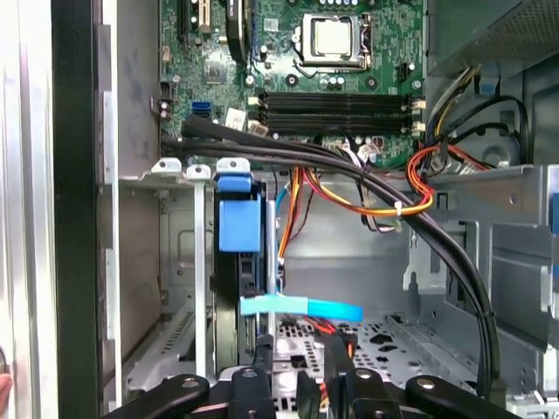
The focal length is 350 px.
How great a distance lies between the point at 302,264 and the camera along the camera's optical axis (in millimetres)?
341

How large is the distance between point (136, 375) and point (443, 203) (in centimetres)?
25.9

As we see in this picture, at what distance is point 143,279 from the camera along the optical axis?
27.1 cm

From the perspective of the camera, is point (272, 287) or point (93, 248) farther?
point (272, 287)

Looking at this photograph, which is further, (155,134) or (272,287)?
(155,134)

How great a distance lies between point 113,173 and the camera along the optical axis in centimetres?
16.6

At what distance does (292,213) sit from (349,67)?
154 mm

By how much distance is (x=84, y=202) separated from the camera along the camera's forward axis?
0.159 meters

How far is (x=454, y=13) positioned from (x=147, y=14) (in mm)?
257

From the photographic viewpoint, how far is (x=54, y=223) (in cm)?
15.9

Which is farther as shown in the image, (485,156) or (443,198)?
(485,156)

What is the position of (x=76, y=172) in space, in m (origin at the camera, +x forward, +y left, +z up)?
(0.159, 0.094, 0.019)

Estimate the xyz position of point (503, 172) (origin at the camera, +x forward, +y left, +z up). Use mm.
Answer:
(211, -138, 26)

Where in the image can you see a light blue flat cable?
(301, 307)

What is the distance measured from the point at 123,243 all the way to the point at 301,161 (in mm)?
138

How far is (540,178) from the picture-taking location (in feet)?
0.623

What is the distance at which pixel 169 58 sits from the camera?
31.0cm

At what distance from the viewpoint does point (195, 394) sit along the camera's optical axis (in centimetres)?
9.7
